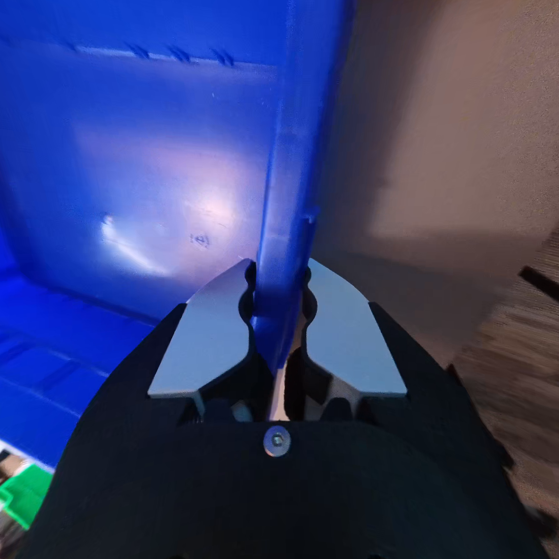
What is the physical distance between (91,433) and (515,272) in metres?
0.176

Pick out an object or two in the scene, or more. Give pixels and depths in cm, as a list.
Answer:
- blue bin [284, 187]: 8.5 cm
- tabletop [438, 151]: 10.5 cm

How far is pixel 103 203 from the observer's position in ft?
0.555

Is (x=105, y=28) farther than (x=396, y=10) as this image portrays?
Yes

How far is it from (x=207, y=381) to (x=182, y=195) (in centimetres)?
12.4

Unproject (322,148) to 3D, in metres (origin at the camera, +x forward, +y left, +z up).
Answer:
(0.083, -0.015, 0.046)

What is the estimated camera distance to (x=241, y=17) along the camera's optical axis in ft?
0.335

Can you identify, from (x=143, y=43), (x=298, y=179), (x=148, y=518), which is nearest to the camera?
(x=148, y=518)

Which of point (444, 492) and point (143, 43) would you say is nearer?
point (444, 492)

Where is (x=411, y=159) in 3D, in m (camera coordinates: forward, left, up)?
(0.109, -0.061, 0.056)

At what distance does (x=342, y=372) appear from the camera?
6.8cm

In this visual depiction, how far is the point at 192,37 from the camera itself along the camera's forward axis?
11.1 centimetres

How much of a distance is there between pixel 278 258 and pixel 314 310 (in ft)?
0.086

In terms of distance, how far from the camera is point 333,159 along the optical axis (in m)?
0.118

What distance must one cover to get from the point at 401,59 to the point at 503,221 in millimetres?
84

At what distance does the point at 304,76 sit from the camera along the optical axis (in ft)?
0.229

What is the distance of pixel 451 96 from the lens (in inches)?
3.78

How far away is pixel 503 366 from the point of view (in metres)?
0.914
